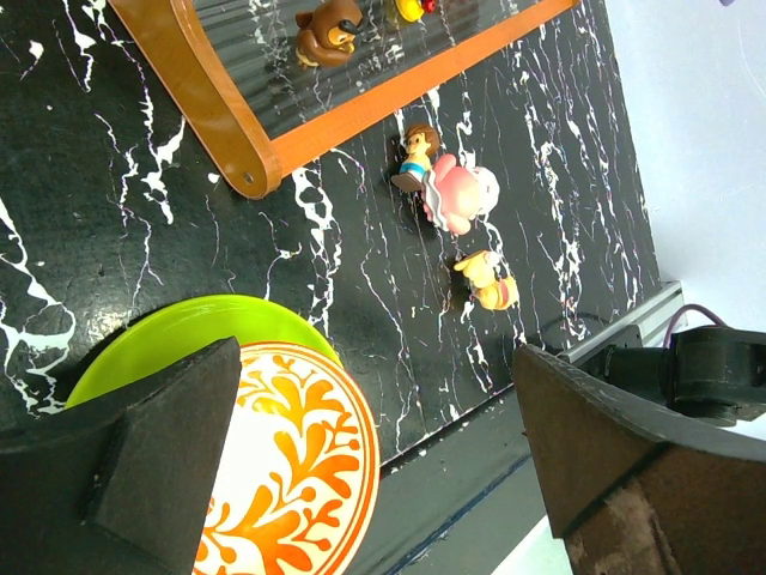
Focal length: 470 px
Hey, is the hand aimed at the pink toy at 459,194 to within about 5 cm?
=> nope
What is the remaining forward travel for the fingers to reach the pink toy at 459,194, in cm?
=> 19.2
